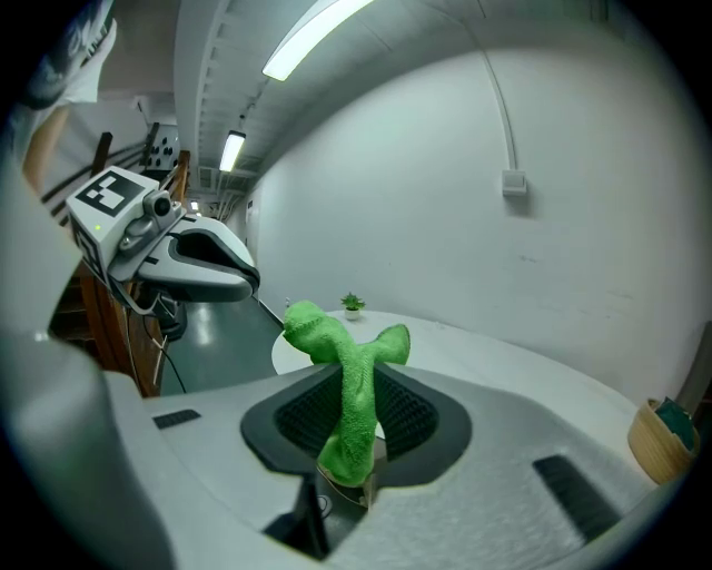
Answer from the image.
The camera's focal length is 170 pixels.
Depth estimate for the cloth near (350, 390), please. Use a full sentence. Relative to the camera, the cloth near (350, 390) sits at a depth of 0.10 m.
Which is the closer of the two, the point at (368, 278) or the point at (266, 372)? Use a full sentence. Looking at the point at (368, 278) and the point at (266, 372), what sits nearer the lens is the point at (368, 278).
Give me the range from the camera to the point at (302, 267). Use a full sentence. In this image, the depth of the point at (302, 267) is roughly 1.44 m.
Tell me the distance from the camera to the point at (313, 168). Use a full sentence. Seen from the camera, the point at (313, 168) lies at a depth of 1.25 m.
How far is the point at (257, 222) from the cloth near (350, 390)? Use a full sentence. A straight line from the point at (257, 222) to the cloth near (350, 390) would be 2.98 m long.
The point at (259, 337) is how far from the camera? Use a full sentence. In this image, the depth of the point at (259, 337) is roughly 1.63 m.
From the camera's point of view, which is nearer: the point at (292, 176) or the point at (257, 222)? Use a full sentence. Out of the point at (292, 176) and the point at (257, 222), closest to the camera is the point at (292, 176).
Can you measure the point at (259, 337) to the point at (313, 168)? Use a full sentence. The straight-line distance between the point at (259, 337) and the point at (313, 168) is 1.78 m.
